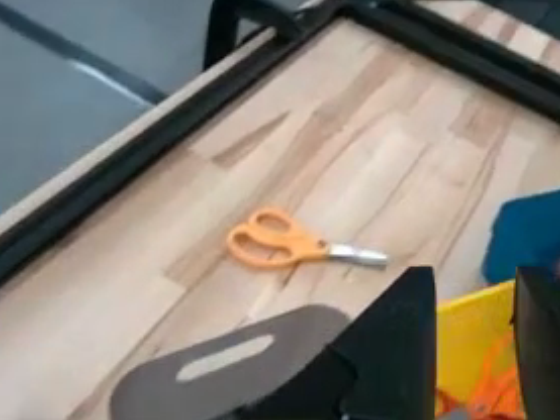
Query: How far into the scene is the orange-handled scissors at (286, 243), counting from the camera? (Unit: cm) Just the number.
Result: 52.4
Query: Depth reading at the spot at (219, 57)? (Unit: cm) Just the number.
Result: 73.5
Query: Which sits closer to the camera, the spot at (45, 164) or the spot at (195, 402), in this frame?
Result: spot at (195, 402)
Query: Estimate the camera's range to the spot at (292, 261). (Unit: cm) Just the number.
Result: 51.3
Query: The spot at (45, 97) to the orange-handled scissors at (286, 243), how far? (Unit: cm) Just the number.
Result: 156.8
